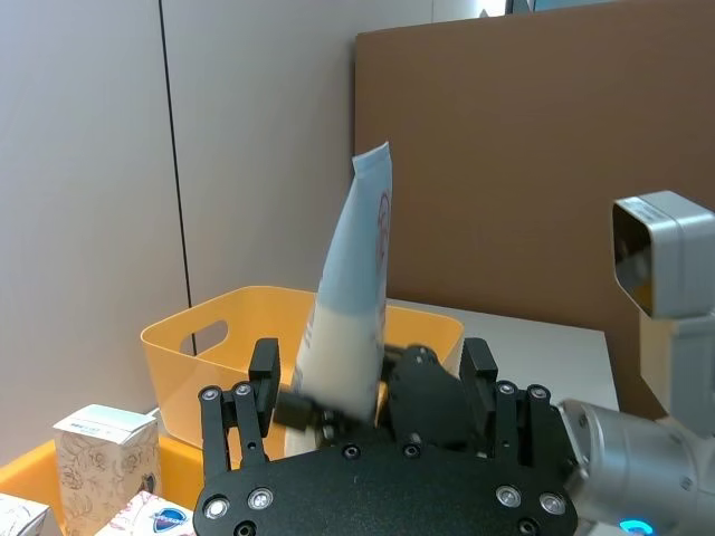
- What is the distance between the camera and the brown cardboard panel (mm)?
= 736
